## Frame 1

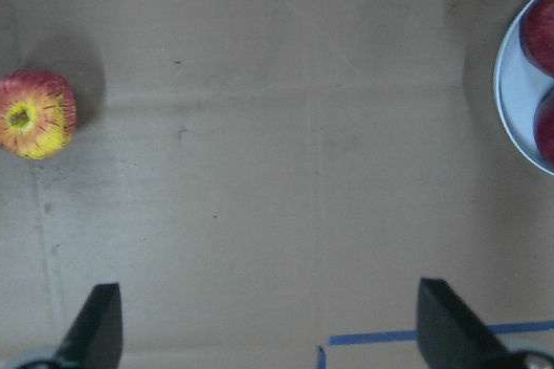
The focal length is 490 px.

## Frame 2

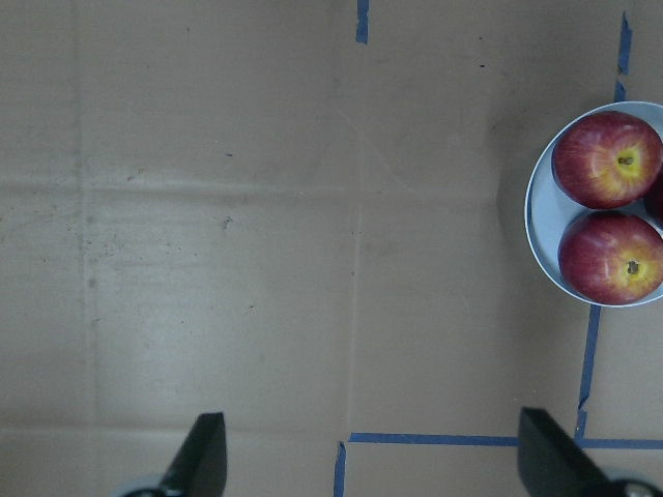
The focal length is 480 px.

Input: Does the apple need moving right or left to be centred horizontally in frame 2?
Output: left
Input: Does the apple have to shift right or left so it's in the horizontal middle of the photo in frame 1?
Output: right
